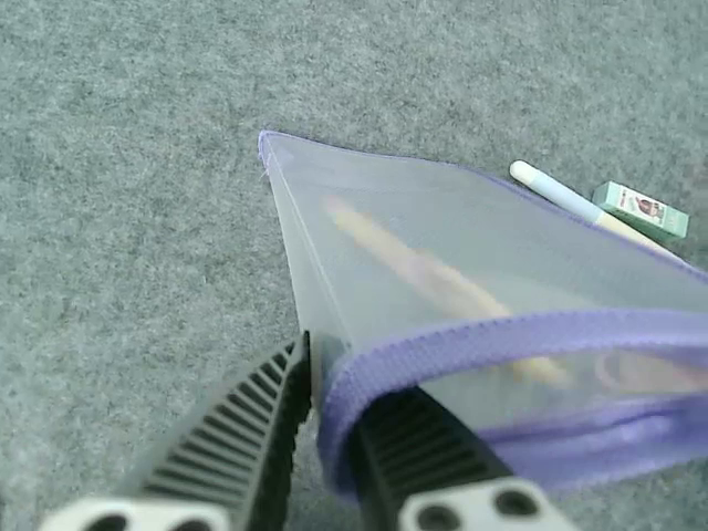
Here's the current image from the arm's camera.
The point at column 58, row 81 from the point at column 201, row 22, distance? (Unit: cm) A rough figure will do. Format: JSON

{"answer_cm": 8}

Which is nearer to us in this shot, the point at column 58, row 81 or the point at column 482, row 145? Format: JSON

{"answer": "point at column 58, row 81"}

what is distance of the point at column 489, row 353 to the camera
(Unit: cm) A rough figure will do. Format: JSON

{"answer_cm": 10}

Of the two, the point at column 674, row 52 and the point at column 269, row 205, which one is farther back? Format: JSON

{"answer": "point at column 674, row 52"}

What is the distance between the camera and the point at column 201, row 22? (Unit: cm) A rough figure will do. Format: JSON

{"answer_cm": 29}

